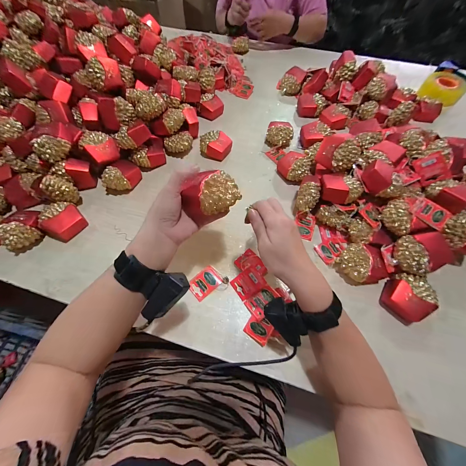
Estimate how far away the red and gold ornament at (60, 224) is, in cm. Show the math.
Opposite edges: (47, 204), (73, 238)
True span: about 9.1 cm
Apparent span = sqrt((73 - 47)^2 + (238 - 204)^2) = 43 px
Focal length: about 200 px
Distance from the camera = focal length * true span / apparent span = 200 * 9.1 / 43 = 42.3 cm
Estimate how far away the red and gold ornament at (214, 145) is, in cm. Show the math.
Opposite edges: (199, 145), (232, 145)
True span: about 8.8 cm
Apparent span = 232 - 199 = 33 px
Distance from the camera = focal length * true span / apparent span = 200 * 8.8 / 33 = 53.3 cm
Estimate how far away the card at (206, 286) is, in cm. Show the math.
Opposite edges: (192, 293), (218, 271)
True span: about 6.7 cm
Apparent span = sqrt((218 - 192)^2 + (293 - 271)^2) = 34 px
Distance from the camera = focal length * true span / apparent span = 200 * 6.7 / 34 = 39.4 cm
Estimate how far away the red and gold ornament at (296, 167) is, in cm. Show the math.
Opposite edges: (276, 167), (312, 167)
True span: about 9.1 cm
Apparent span = 312 - 276 = 36 px
Distance from the camera = focal length * true span / apparent span = 200 * 9.1 / 36 = 50.6 cm
